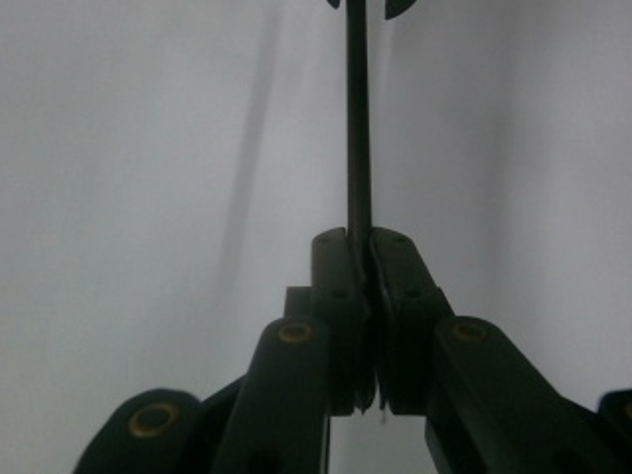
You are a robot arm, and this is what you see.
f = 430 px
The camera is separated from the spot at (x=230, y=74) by 167 mm.
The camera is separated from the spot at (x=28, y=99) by 157 mm.
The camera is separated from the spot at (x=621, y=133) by 177 mm.
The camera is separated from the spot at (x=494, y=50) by 180 mm.
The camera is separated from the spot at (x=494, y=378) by 61 mm.
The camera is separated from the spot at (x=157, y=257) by 150 mm.
